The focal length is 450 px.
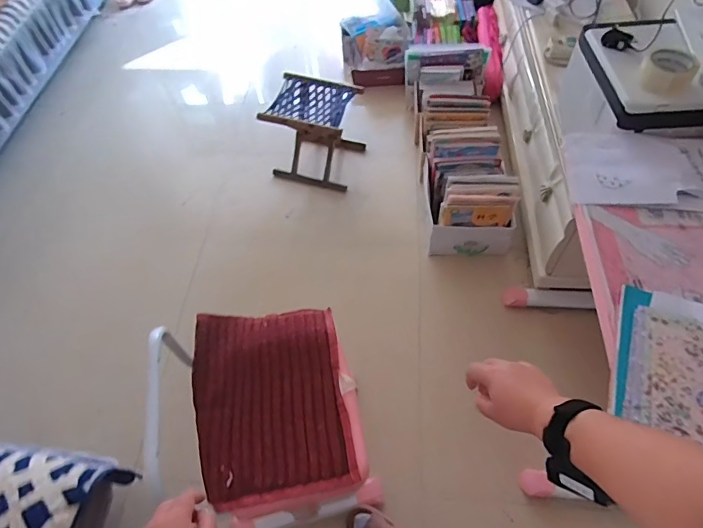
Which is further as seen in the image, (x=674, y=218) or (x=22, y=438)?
(x=22, y=438)

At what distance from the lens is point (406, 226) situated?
1.719 metres

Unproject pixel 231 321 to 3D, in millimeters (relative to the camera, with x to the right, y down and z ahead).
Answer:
(-301, 145, 1136)

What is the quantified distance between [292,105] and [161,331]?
1.036m

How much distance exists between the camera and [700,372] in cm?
67.3

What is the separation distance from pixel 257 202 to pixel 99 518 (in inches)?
45.41

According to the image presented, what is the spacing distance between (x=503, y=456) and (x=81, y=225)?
6.377 ft

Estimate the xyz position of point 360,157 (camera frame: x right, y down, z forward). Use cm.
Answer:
(3.6, -45.1, 191.6)

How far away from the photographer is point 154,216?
187.5cm

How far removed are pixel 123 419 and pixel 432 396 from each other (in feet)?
3.251

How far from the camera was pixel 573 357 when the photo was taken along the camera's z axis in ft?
4.797

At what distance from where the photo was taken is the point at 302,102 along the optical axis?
1.640m

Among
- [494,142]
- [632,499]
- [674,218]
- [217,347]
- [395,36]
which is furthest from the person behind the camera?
[395,36]

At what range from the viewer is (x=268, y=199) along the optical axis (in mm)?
1823

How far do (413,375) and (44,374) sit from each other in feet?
3.716

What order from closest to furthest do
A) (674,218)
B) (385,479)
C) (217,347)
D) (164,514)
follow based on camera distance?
(164,514) → (674,218) → (217,347) → (385,479)

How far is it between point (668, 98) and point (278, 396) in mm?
1053

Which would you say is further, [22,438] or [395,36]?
[395,36]

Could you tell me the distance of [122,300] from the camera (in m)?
1.604

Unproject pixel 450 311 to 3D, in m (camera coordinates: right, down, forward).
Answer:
(0.341, 0.163, 1.564)

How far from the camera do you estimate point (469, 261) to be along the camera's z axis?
1.613m

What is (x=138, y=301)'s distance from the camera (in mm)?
1640

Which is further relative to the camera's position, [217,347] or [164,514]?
[217,347]
